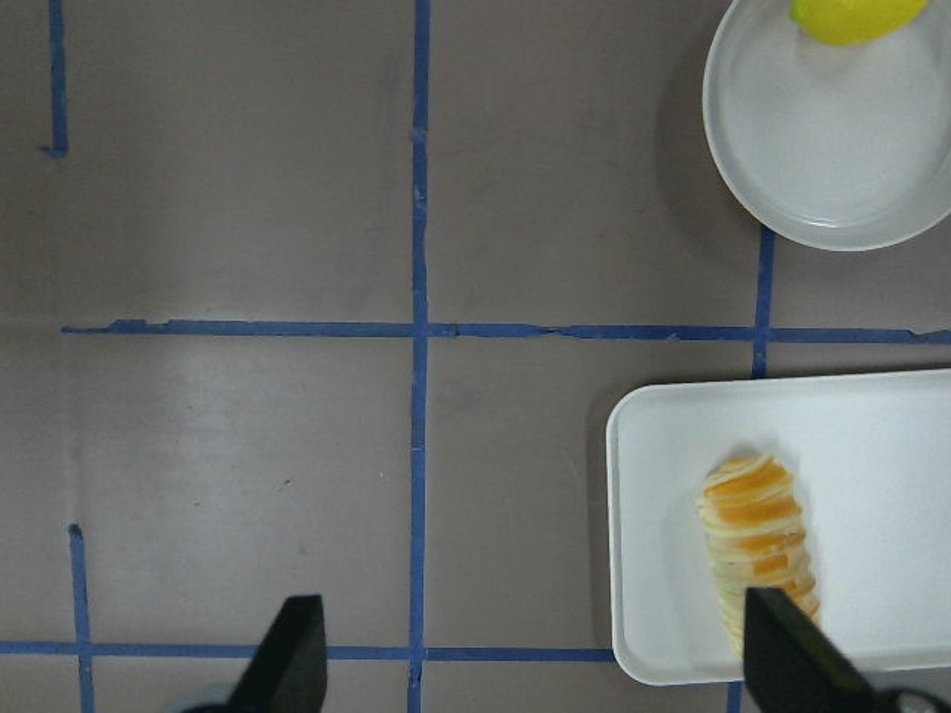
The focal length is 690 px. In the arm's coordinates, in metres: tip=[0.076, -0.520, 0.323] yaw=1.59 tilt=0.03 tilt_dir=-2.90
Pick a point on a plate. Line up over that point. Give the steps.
Plate: pixel (864, 441)
Where the gripper would land: (500, 409)
Offset right in the picture: about 0.259 m
Offset up in the picture: about -0.027 m
Picture right, in the arm's axes = (cos(yaw), sin(yaw)) = (cos(1.59), sin(1.59)) = (-0.019, 1.000)
Picture up, in the arm's axes = (-sin(yaw), cos(yaw)) = (-1.000, -0.019)
Move = offset right * picture right + offset up * picture up = 0.259 * (-0.019, 1.000) + (-0.027) * (-1.000, -0.019) = (0.022, 0.260) m
Target = tip + move = (0.076, -0.520) + (0.022, 0.260) = (0.098, -0.260) m
Distance to move = sqrt(0.022^2 + 0.260^2) = 0.261 m
Already lined up (within 0.02 m)? 0.261 >= 0.02, so no
